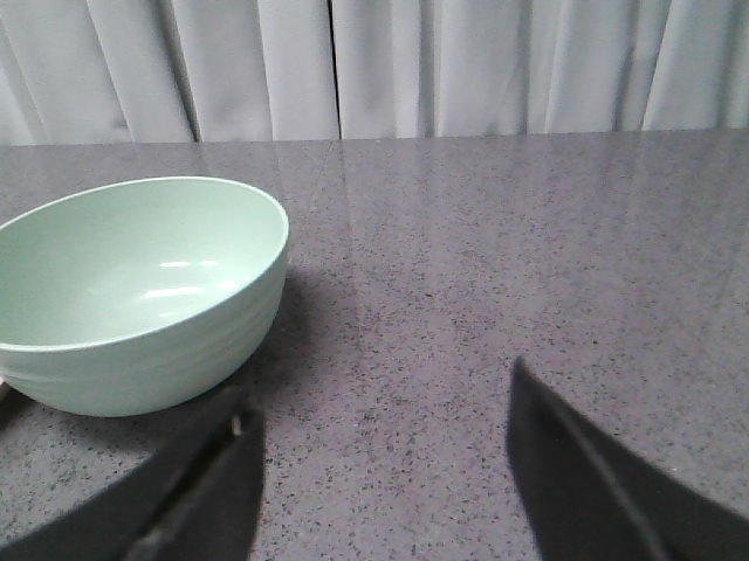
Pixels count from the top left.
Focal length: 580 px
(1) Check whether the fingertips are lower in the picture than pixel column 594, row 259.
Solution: Yes.
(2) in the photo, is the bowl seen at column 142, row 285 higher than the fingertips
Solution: Yes.
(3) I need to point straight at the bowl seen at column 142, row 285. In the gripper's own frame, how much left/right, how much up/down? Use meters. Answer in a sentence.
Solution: Aligning the claw with the bowl seen at column 142, row 285 in the gripper frame takes 0.181 m to the left and 0.098 m down.
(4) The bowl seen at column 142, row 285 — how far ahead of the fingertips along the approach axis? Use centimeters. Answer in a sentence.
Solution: Only counting the approach direction, the bowl seen at column 142, row 285 is forward of the fingertip plane by 31.2 cm.
